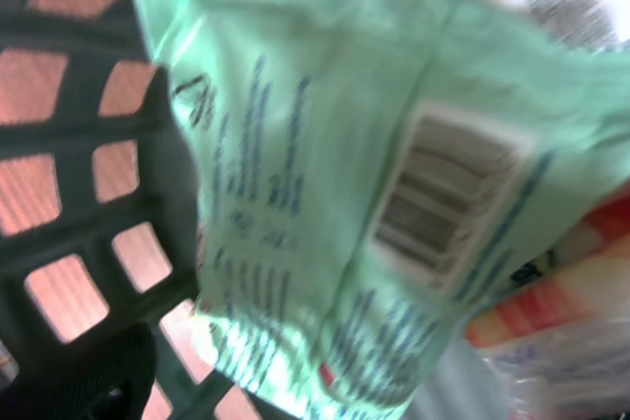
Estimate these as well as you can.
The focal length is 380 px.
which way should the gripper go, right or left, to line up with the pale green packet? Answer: right
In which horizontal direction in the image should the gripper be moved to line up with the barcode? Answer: right
